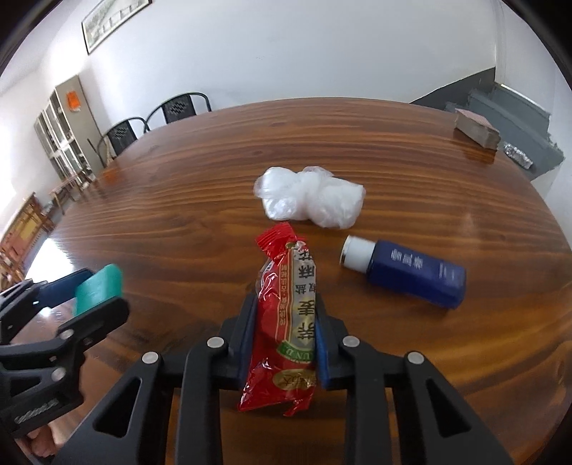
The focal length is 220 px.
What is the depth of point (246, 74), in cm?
129.3
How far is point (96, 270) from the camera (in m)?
0.185
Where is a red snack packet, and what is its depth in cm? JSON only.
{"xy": [282, 250], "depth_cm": 12.9}
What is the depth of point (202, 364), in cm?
6.4
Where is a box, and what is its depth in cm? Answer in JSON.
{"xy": [98, 292], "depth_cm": 10.3}
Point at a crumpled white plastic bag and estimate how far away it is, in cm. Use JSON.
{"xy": [311, 202], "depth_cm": 14.9}
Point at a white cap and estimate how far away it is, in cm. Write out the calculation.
Pixel: (358, 254)
Edges: (351, 269), (361, 238)
Size in the image = √((361 - 351)² + (269 - 238)²) = 33 px
Real size ≈ 2.1 cm
Distance from the camera = focal length × real size / size in the image = 220 × 2.1 / 33 = 14.0 cm
